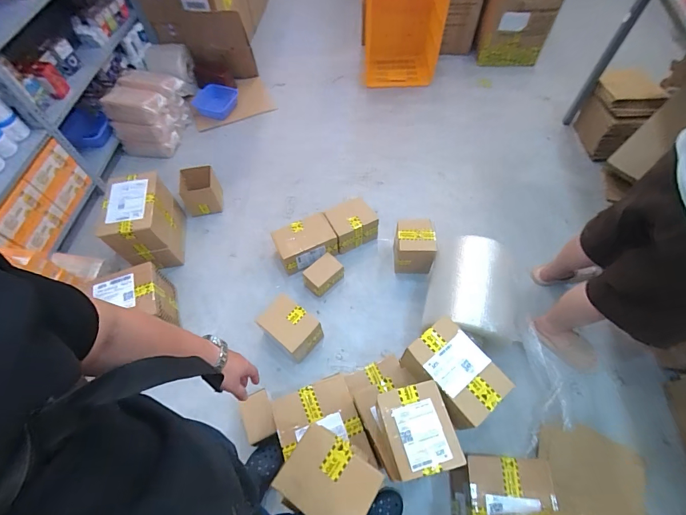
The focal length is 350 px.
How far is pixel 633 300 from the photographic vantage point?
1.011m

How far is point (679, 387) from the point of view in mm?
1212

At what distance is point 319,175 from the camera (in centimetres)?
184.2

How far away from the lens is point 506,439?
1.201m

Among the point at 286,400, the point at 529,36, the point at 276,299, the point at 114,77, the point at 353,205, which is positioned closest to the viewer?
the point at 286,400

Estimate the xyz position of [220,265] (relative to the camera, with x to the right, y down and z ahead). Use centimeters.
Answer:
(-55.8, 3.8, 159.0)

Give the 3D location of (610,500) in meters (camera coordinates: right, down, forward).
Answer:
(0.816, 0.743, 1.067)

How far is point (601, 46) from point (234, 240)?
2168 millimetres

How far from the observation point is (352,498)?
73.6cm

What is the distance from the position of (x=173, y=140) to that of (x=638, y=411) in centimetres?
236.9

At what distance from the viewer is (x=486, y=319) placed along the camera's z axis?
1.128 meters

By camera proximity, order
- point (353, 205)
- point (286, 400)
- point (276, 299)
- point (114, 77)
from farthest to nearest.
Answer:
point (114, 77) > point (353, 205) > point (276, 299) > point (286, 400)

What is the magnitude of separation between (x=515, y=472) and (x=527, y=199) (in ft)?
4.103

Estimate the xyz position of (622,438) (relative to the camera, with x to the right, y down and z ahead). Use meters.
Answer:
(0.959, 0.620, 1.198)

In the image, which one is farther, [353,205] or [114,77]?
[114,77]

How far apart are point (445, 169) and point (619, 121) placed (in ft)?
2.803

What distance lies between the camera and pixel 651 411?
4.005 ft

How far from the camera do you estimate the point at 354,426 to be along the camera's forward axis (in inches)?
42.21

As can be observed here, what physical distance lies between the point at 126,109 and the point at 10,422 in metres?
1.940

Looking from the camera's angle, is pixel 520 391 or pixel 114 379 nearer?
pixel 114 379

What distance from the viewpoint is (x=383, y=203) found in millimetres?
1746

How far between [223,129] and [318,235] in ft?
3.318
